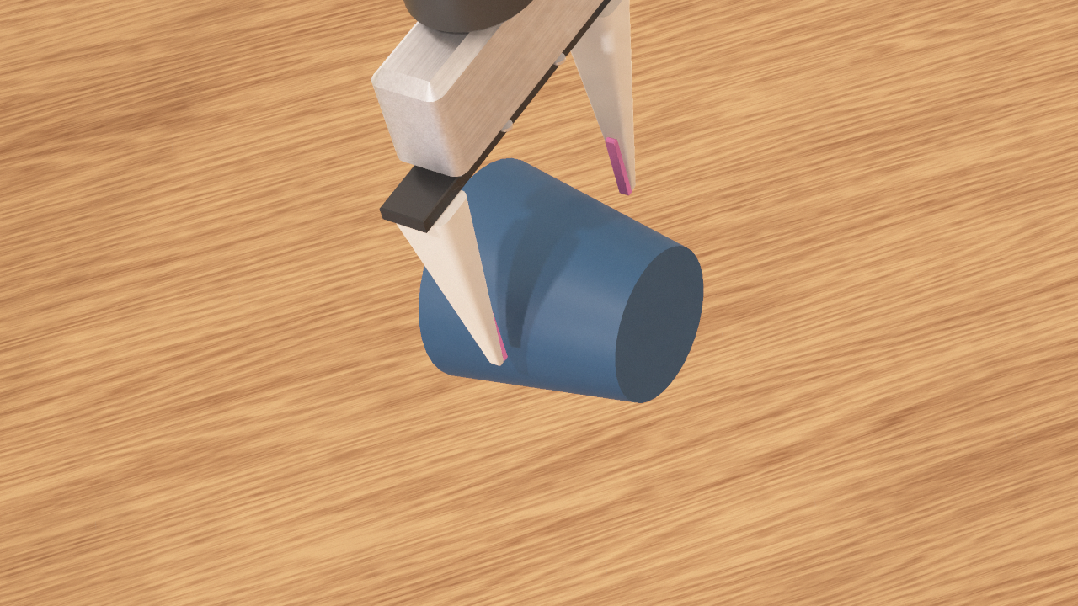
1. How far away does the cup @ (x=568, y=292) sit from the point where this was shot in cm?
117.0 cm.
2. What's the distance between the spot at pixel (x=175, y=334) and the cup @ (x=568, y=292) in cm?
124.0 cm.
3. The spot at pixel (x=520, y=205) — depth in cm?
119.0 cm.
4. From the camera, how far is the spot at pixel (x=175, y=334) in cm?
238.0 cm.
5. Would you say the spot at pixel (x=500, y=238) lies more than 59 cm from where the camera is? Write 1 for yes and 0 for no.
1
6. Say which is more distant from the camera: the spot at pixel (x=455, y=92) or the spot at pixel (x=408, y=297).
The spot at pixel (x=408, y=297).
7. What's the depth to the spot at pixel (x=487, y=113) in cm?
109.7 cm.
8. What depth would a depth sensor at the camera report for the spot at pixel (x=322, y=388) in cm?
235.3 cm.
